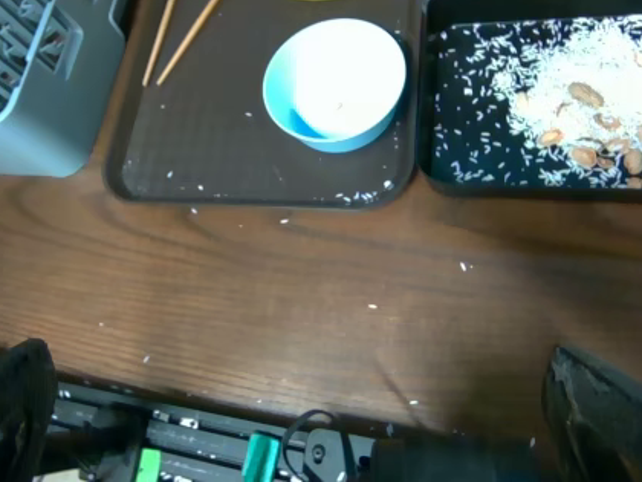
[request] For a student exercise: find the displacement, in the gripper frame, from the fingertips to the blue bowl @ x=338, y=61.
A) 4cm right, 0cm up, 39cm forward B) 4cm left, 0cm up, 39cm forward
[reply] A
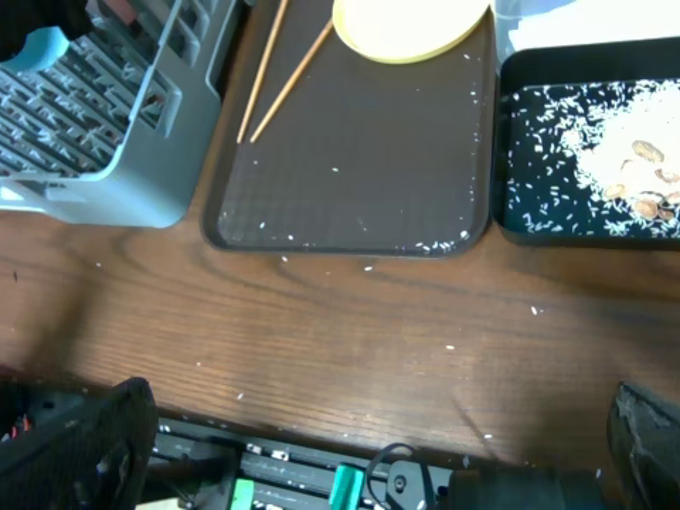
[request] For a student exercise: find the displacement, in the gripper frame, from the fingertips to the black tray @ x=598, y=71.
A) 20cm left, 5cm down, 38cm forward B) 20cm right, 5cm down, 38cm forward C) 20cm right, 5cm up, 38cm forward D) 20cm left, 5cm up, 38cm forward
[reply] C
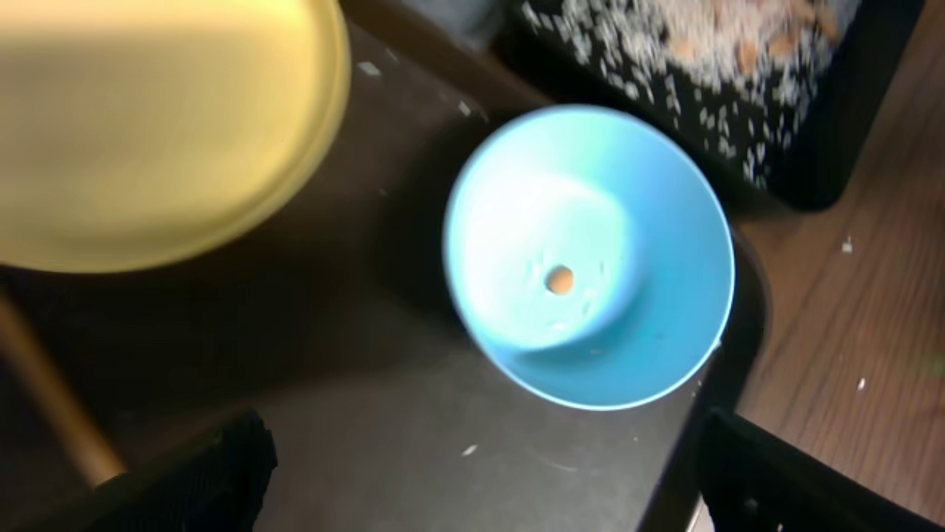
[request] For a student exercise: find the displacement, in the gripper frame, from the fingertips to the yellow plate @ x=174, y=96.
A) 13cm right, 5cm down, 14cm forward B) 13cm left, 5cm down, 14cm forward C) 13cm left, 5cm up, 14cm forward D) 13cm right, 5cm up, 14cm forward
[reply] C
